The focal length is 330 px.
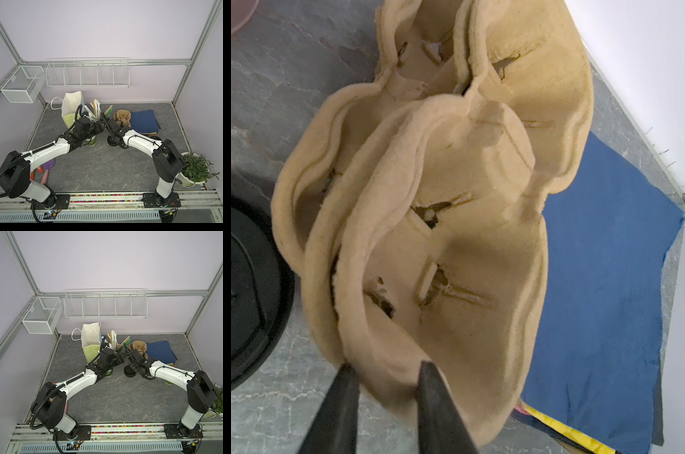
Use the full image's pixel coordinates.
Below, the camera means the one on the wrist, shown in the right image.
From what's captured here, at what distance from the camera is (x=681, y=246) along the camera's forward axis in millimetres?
561

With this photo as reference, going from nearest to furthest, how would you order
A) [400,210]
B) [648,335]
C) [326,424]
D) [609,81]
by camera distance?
[326,424] → [400,210] → [648,335] → [609,81]

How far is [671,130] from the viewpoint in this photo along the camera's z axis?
51.9 cm

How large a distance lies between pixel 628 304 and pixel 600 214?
0.254 ft

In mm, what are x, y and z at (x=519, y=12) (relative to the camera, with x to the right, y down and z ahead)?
(30, -101, 168)

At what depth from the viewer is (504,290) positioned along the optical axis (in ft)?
0.52

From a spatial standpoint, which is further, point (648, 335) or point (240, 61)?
point (648, 335)

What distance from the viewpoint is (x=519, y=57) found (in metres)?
0.19

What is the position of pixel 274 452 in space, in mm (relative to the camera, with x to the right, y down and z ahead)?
(-100, 114, 175)

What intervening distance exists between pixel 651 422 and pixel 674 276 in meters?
0.28

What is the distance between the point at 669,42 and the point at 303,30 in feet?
1.33

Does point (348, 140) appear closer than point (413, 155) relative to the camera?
No

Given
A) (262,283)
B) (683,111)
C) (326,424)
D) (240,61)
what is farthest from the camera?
(683,111)

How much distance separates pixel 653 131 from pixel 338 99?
0.50m

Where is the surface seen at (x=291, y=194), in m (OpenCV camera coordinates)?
(-0.074, -0.013, 0.136)

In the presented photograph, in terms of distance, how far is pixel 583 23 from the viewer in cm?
41.3

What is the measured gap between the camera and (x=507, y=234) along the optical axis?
0.16 m

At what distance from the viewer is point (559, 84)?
19.5 cm

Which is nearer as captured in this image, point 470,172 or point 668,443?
point 470,172

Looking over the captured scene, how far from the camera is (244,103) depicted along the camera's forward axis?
16.1cm

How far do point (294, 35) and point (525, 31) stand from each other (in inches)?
5.26

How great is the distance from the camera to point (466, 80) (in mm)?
137

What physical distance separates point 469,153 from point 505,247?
0.05 m
